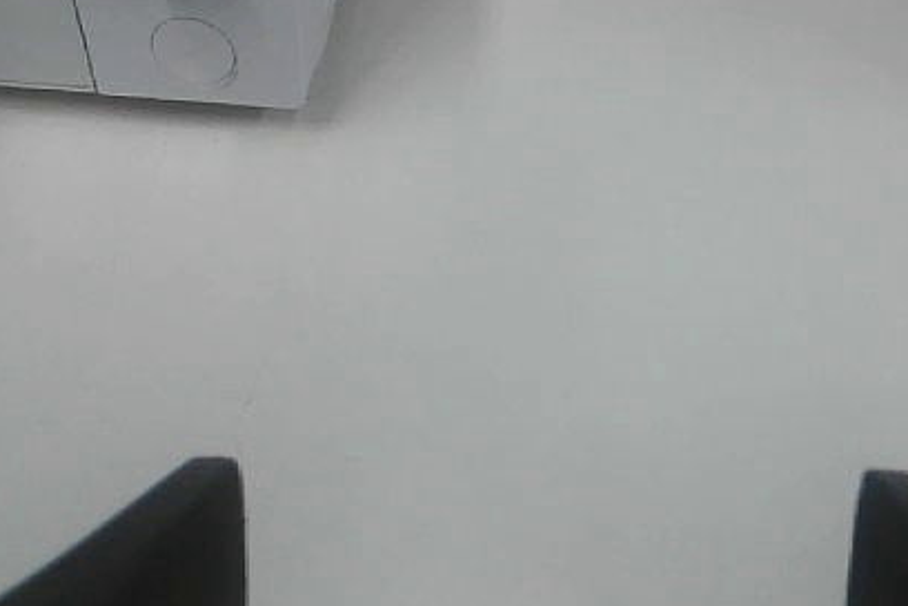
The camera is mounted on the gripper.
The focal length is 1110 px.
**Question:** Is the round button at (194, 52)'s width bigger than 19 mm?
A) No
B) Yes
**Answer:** B) Yes

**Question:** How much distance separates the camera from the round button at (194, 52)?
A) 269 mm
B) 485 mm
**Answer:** B) 485 mm

